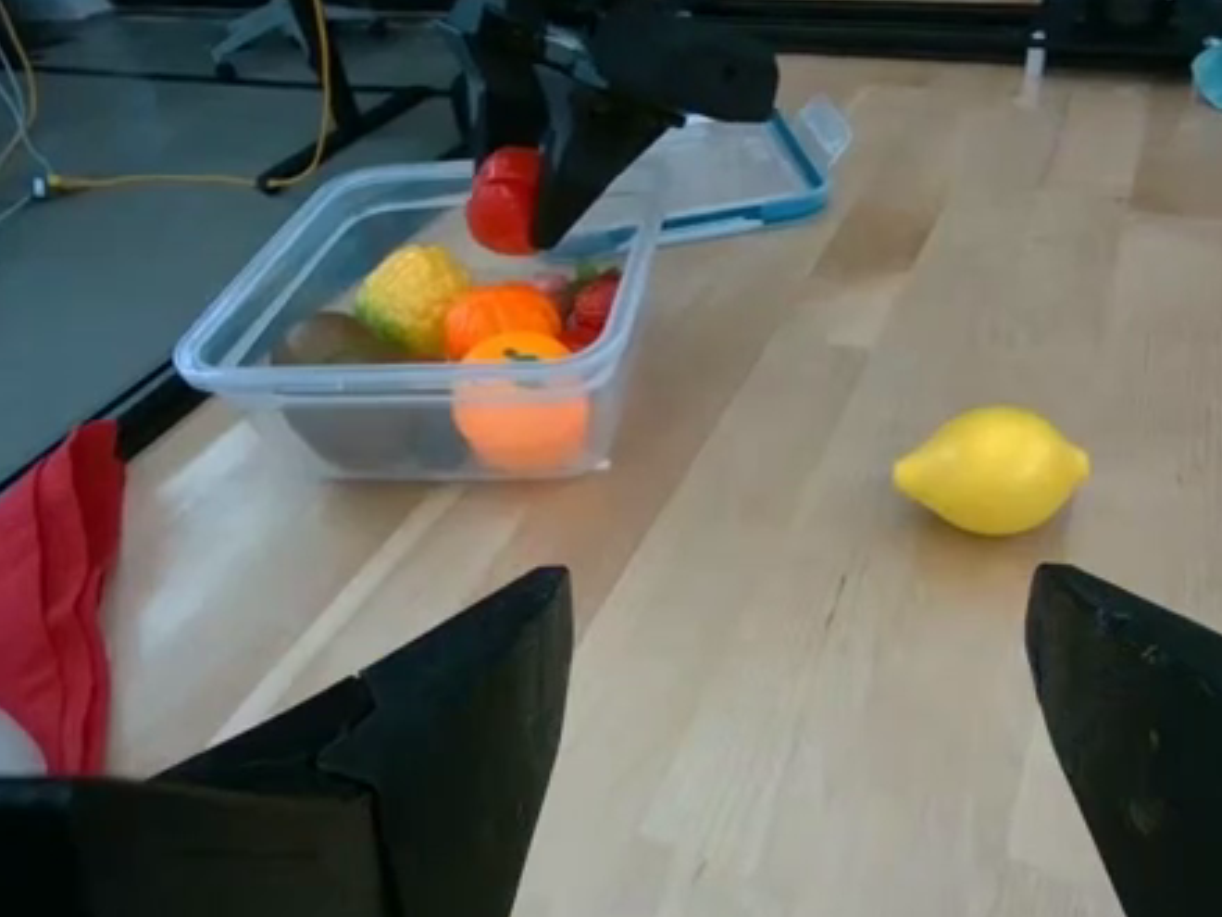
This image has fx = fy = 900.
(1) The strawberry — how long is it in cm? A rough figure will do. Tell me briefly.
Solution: Measured along its longest side, the strawberry is about 4cm.
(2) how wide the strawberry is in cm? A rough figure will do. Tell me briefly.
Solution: The physical width of the strawberry comes out to 3cm.
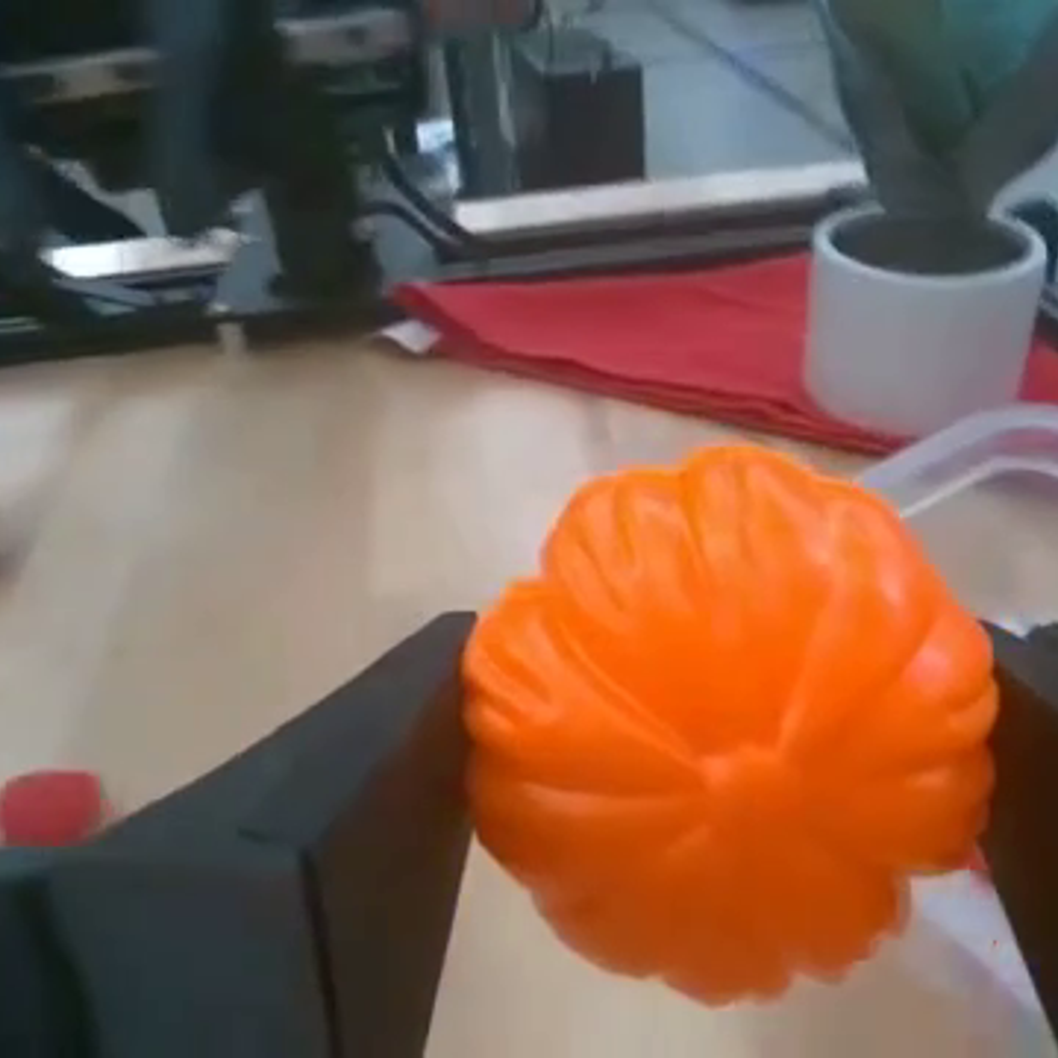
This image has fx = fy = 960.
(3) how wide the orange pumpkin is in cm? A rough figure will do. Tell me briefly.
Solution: The physical width of the orange pumpkin comes out to 5cm.
